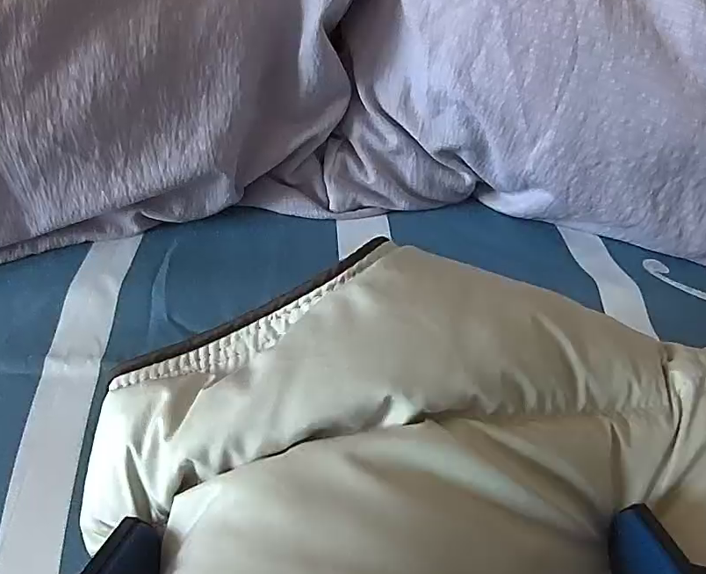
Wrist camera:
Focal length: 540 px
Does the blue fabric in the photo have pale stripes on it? Yes, the blue fabric has pale stripes.
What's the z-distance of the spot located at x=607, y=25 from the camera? 214mm
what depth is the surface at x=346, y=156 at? 286mm
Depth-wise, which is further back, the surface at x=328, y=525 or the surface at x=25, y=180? The surface at x=25, y=180
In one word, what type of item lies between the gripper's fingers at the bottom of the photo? Garment
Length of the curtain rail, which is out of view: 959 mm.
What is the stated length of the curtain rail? 959 mm
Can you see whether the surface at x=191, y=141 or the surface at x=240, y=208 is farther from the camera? The surface at x=240, y=208
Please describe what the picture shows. The picture shows a pale, padded garment lying on blue striped fabric, with crumpled pale lilac-grey fabric behind it and two dark gripper fingers at the lower edge.
